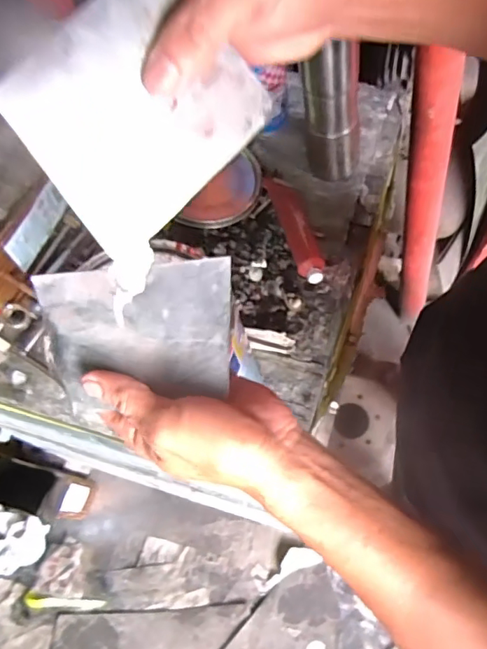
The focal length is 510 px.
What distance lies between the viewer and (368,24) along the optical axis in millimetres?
307

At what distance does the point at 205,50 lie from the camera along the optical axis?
0.257 metres

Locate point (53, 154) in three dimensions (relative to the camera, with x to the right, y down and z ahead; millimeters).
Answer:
(-89, -79, 261)

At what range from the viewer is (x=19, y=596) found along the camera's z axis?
49.59 inches

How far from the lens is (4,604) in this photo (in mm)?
1257

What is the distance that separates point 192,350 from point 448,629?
23.6cm

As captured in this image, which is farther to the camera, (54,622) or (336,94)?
(54,622)

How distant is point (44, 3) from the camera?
910 mm

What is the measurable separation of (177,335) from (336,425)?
999mm

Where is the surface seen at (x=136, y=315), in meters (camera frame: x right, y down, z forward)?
(-0.067, -0.005, 0.336)

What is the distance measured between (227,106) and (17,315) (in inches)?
19.82

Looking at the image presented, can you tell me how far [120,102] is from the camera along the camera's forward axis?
268 millimetres

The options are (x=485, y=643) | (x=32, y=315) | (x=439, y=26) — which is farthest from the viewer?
(x=32, y=315)

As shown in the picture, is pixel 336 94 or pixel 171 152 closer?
pixel 171 152

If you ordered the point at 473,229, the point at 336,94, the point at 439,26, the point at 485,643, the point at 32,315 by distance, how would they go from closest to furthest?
the point at 485,643, the point at 439,26, the point at 336,94, the point at 32,315, the point at 473,229

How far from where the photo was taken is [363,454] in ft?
4.085

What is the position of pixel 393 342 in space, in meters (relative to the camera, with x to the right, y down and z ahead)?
(0.441, 0.054, 1.452)

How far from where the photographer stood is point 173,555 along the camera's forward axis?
1264mm

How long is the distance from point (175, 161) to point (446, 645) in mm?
323

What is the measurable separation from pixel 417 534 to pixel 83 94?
311mm

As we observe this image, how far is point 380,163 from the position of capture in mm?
732

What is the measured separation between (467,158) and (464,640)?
106.4 centimetres

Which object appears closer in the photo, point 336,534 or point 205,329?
point 336,534
